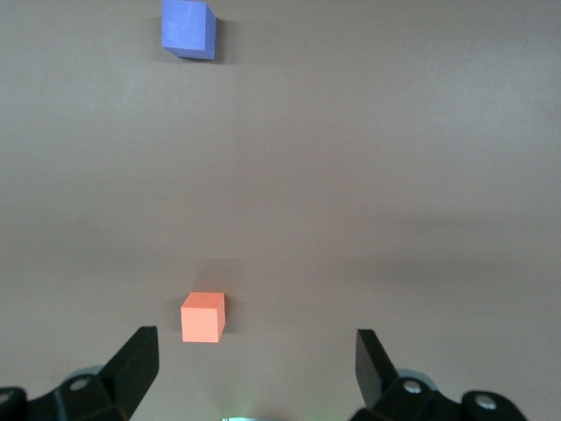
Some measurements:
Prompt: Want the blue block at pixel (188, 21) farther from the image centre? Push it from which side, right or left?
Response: right

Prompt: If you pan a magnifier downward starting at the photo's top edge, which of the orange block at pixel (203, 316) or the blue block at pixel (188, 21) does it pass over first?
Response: the blue block

